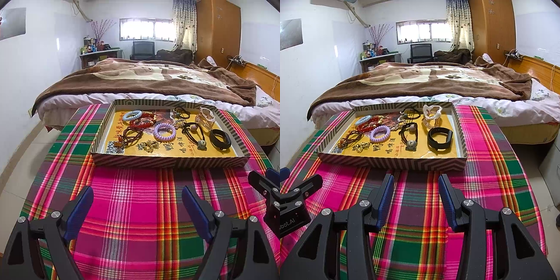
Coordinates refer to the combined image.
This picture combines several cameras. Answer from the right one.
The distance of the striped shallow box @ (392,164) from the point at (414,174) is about 4 cm.
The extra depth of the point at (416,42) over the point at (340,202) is 202 cm.
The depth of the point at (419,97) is 64 cm.
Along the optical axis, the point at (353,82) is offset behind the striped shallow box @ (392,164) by 58 cm.
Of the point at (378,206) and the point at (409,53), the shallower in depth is the point at (378,206).
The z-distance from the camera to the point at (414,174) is 23 cm.
